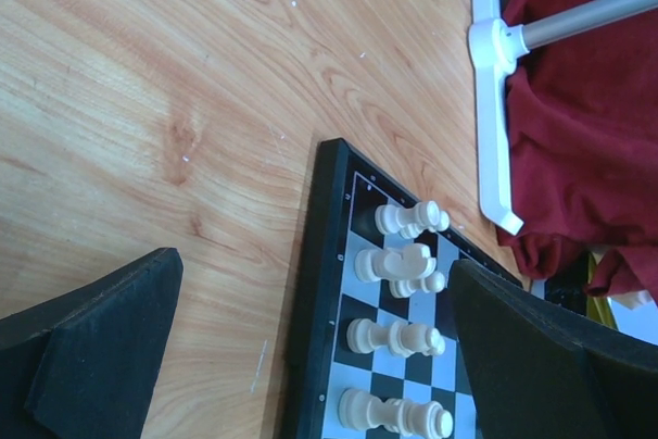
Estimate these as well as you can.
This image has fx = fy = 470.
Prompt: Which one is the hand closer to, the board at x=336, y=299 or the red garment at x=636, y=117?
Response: The board

